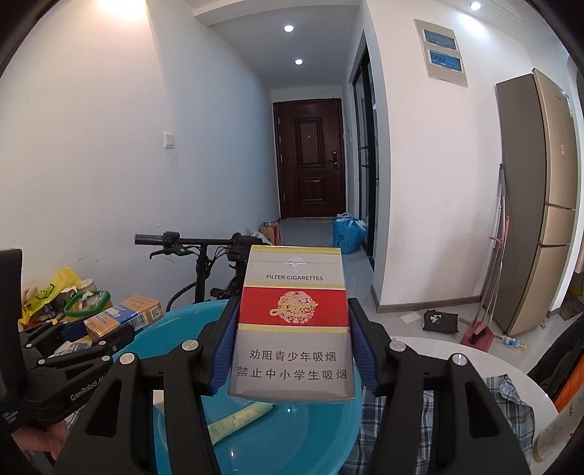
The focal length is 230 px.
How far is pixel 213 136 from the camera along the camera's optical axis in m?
1.596

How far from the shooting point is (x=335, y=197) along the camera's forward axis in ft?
13.043

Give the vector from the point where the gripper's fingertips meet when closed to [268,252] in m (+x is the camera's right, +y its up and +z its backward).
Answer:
(-0.014, 0.032, -0.002)

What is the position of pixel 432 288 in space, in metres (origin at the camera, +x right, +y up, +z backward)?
(1.066, -0.335, -1.429)

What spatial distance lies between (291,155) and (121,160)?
11.144 ft

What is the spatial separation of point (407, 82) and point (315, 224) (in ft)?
9.628

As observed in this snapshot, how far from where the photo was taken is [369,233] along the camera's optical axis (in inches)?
95.60

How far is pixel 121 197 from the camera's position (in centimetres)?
77.7

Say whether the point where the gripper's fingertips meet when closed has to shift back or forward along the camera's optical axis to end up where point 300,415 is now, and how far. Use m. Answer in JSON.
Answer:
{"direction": "forward", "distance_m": 0.116}

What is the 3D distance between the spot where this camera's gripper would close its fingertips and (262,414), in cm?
23.4

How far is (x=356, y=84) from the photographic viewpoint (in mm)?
2248

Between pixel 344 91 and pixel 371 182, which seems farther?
pixel 344 91

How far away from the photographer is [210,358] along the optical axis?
72 mm

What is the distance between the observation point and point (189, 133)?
4.172 feet

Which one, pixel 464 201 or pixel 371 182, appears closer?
pixel 464 201

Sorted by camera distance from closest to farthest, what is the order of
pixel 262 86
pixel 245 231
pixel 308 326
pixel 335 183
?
pixel 308 326
pixel 245 231
pixel 262 86
pixel 335 183

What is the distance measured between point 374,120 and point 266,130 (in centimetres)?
188.7

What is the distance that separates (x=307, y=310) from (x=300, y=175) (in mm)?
4032

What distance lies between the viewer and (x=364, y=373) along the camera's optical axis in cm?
7.6

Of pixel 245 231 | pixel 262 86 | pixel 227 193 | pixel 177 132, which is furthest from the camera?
pixel 262 86

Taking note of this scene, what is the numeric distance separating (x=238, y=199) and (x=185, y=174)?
3.152ft

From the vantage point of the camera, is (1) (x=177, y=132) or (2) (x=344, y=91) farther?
(2) (x=344, y=91)

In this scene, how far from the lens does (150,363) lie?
66mm

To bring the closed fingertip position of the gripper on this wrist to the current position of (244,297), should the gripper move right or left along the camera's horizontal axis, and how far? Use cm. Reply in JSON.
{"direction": "left", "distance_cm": 2.5}

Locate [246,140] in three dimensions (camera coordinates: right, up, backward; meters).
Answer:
(-0.505, 1.190, -2.362)

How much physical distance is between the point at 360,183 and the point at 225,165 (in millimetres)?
1770

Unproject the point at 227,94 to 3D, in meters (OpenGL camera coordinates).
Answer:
(-0.603, 1.435, -1.746)
